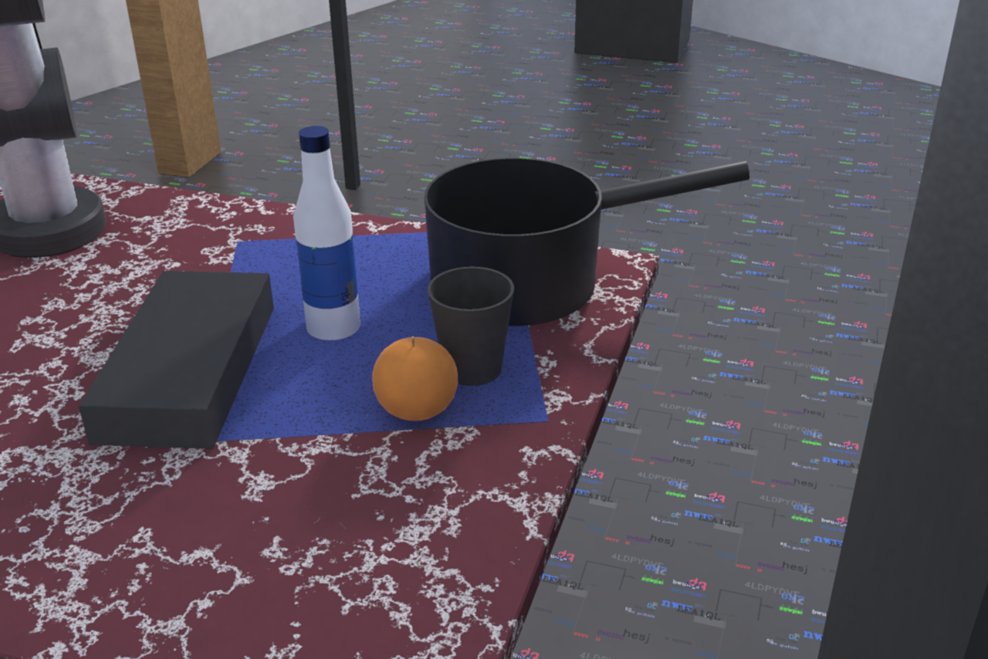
- distance from camera to the bottle seen at x=325, y=244 (centimeters): 116
- distance from camera to the box seen at x=179, y=362 (centimeters): 111
- distance from camera to point x=366, y=483 (centimeters): 103
- distance from camera to the cup seen at x=472, y=328 (centimeters): 110
- distance from camera to the pot seen at x=537, y=206 (centimeters): 138
- distance from camera to point x=470, y=240 (centimeters): 120
